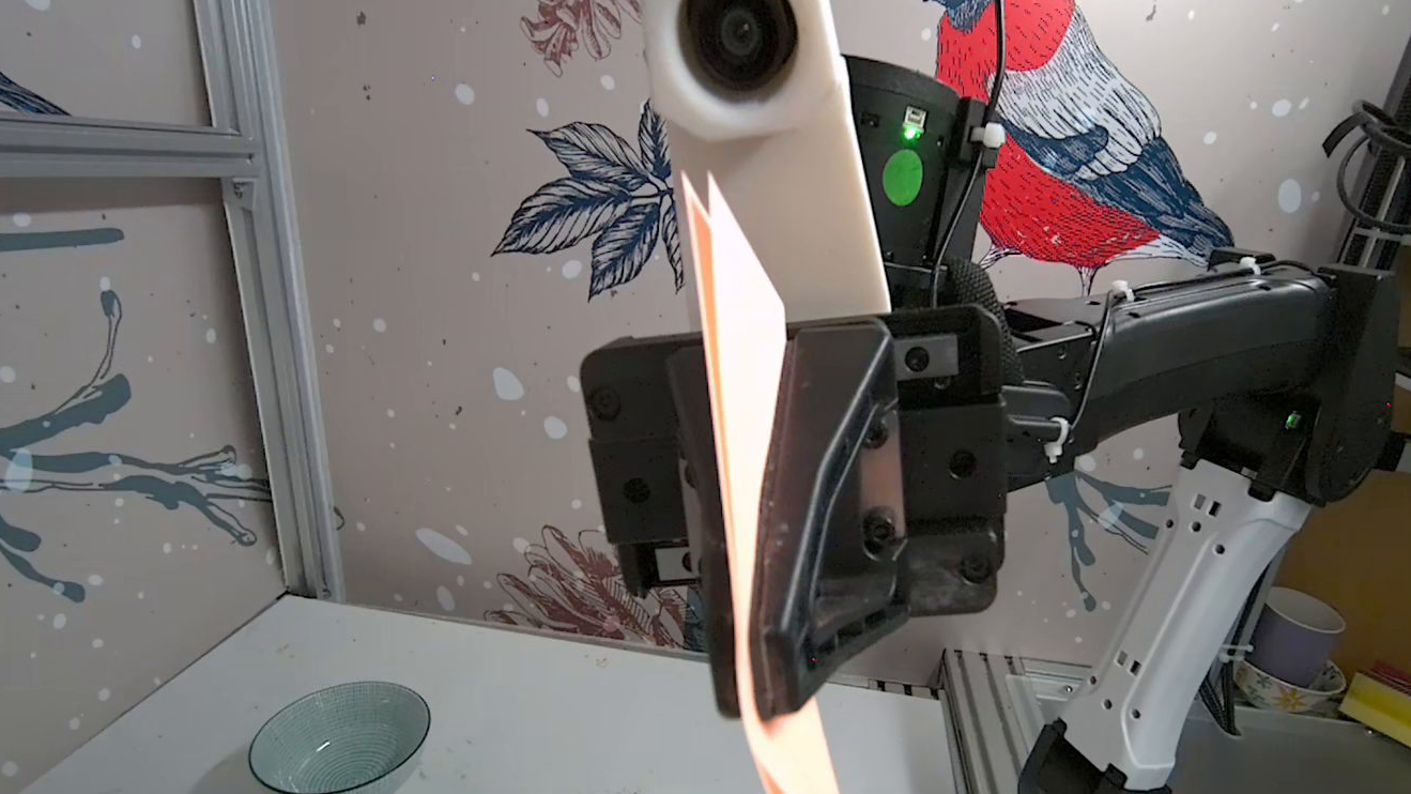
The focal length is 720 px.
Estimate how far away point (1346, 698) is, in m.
0.814
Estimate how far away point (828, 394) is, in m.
0.136
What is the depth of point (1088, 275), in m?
0.688
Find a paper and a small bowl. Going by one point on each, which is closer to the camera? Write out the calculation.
Paper: at (736, 298), depth ≈ 11.1 cm
Small bowl: at (1264, 689), depth ≈ 80.2 cm
Compare the depths: 11.1 < 80.2
Closer: paper
